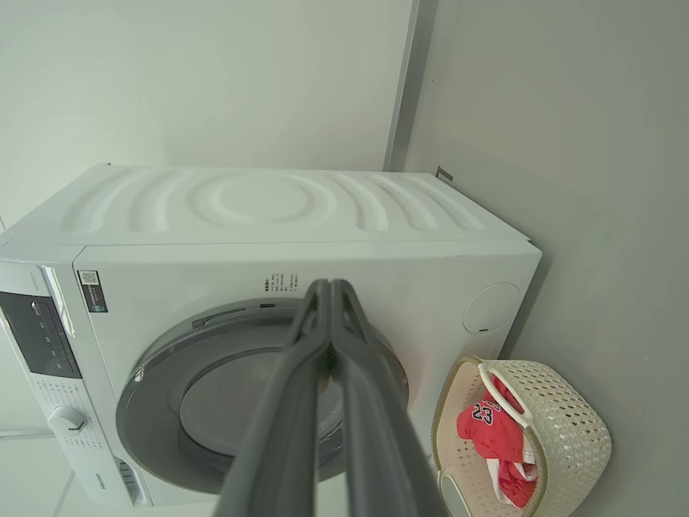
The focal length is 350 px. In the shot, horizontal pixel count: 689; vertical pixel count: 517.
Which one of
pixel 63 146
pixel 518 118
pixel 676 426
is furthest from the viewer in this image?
pixel 63 146

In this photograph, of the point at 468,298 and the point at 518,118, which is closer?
the point at 468,298

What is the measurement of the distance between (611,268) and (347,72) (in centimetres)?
76.6

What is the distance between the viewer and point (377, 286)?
1.734 ft

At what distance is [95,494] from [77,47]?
0.962 m

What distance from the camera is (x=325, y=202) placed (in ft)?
2.238

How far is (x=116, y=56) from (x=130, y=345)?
2.359 feet

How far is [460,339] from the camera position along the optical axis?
0.625 meters

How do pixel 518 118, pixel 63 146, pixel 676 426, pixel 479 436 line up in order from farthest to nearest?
pixel 63 146 > pixel 518 118 > pixel 479 436 > pixel 676 426

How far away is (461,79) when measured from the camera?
921 mm

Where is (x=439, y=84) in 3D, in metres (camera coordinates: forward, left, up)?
(1.033, -0.261, 0.485)

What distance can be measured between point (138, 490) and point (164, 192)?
583 millimetres

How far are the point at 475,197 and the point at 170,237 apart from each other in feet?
2.163

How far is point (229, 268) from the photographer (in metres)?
0.458

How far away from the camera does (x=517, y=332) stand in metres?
0.673

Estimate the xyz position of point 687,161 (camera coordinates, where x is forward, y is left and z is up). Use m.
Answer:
(0.432, -0.399, 0.113)

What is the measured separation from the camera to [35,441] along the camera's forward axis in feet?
3.825

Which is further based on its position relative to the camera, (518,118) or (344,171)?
(344,171)

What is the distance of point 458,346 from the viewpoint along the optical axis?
0.631 meters

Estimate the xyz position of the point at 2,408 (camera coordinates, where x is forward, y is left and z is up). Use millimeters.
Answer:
(1133, 1267, -551)

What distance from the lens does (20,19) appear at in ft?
2.375

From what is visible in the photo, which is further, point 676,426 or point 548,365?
point 548,365

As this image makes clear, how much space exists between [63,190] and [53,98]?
42.6 cm
